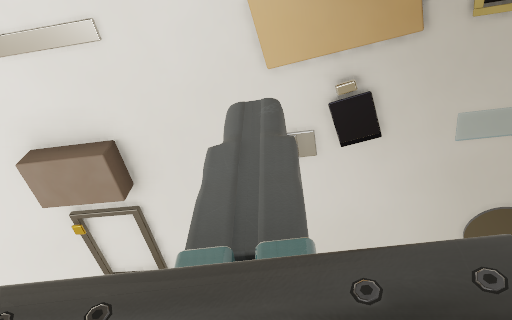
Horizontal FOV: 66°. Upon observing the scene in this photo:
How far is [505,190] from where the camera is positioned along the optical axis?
0.401 meters

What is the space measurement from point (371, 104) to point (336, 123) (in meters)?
0.036

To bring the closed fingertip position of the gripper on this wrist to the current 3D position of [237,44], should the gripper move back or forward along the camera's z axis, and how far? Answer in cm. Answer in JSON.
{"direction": "forward", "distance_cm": 18.6}

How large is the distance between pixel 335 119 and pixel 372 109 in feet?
0.111

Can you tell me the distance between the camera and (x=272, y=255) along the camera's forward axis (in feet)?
0.260

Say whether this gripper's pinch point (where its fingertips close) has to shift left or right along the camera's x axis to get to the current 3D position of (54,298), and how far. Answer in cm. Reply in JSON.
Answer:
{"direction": "left", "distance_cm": 3.7}

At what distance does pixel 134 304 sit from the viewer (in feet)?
0.212

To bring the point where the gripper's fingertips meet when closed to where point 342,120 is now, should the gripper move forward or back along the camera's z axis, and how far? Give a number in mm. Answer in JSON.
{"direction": "forward", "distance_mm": 211}

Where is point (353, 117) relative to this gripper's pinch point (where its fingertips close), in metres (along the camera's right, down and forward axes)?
(0.089, -0.028, 0.209)

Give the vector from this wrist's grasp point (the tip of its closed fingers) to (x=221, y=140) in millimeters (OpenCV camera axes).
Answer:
(-36, -9, 244)

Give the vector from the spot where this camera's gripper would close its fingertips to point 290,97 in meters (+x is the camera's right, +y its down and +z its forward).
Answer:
(0.031, -0.047, 0.210)

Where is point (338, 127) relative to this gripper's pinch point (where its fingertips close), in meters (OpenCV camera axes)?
(0.076, -0.020, 0.216)

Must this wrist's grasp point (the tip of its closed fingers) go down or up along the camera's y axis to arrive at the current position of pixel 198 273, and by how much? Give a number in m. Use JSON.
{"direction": "down", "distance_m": 0.031}

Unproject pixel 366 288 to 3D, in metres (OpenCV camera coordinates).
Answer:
(0.017, 0.019, 0.059)

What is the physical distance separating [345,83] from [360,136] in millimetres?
60

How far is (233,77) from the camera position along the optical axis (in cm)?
35.7

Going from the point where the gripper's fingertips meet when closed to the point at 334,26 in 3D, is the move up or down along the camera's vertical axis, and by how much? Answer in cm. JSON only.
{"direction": "up", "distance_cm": 9.6}

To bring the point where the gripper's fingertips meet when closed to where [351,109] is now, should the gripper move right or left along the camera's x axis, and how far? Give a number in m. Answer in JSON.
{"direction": "right", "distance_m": 0.086}

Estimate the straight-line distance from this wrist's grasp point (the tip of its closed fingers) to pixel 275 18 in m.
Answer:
0.193

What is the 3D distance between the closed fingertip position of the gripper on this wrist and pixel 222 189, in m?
0.055
